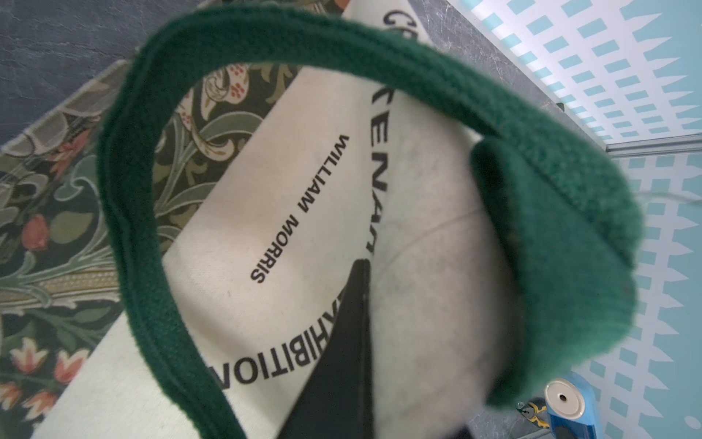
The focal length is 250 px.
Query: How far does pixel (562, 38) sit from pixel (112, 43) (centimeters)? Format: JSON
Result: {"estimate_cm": 60.2}
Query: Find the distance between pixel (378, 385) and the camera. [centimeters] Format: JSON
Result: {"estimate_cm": 5.8}
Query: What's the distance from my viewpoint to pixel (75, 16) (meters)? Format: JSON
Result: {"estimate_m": 0.174}
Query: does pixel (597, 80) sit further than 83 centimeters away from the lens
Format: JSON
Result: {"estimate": false}
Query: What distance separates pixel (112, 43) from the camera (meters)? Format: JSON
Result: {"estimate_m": 0.182}
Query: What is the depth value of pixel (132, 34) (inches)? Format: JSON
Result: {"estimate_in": 7.4}
